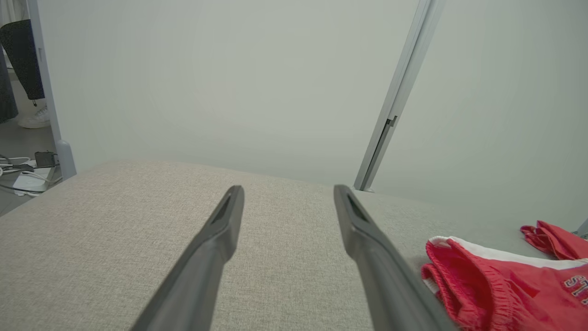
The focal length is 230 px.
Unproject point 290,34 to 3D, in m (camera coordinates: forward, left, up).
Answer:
(0.614, 0.009, 0.348)

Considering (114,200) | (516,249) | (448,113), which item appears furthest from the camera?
(448,113)

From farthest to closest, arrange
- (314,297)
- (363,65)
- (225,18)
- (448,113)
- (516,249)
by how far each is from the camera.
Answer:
1. (448,113)
2. (363,65)
3. (225,18)
4. (516,249)
5. (314,297)

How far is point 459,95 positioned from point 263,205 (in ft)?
2.343

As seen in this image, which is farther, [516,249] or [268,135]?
[268,135]

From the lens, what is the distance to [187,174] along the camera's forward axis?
41.5cm

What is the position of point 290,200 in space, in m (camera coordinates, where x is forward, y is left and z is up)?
(0.385, 0.005, -0.061)

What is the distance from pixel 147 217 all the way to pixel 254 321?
19.1 centimetres

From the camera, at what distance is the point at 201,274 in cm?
6.1

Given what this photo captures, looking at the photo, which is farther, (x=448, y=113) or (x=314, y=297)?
(x=448, y=113)

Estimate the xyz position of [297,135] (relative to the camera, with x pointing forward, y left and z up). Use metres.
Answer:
(0.719, -0.011, 0.094)

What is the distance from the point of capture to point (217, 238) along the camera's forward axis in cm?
7.3

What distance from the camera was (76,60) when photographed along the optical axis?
60.1 cm

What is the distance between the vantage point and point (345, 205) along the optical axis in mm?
90

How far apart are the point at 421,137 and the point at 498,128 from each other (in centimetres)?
26.4

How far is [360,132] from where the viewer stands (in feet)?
2.389

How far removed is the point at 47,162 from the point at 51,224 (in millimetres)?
1057

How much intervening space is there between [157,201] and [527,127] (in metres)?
1.086

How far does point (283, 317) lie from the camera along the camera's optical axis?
19.6 centimetres

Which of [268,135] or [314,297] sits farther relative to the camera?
[268,135]

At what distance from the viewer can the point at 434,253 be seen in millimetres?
265

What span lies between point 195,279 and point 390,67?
74.2cm

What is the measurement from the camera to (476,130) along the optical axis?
0.742 meters
